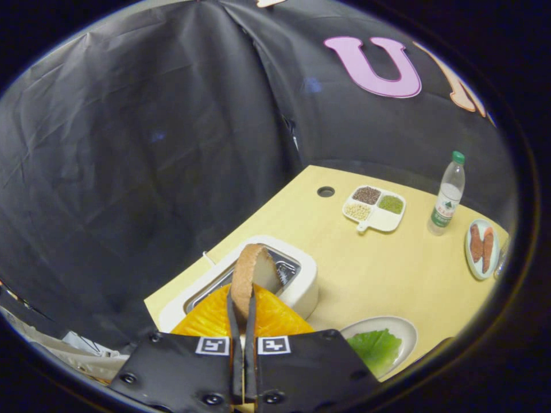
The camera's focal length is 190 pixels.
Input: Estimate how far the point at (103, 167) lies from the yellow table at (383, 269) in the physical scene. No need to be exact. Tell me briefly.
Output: Around 791 millimeters, point to point.
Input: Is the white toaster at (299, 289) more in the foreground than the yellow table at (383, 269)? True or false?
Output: True
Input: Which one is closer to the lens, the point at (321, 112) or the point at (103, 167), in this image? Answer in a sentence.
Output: The point at (103, 167) is closer.
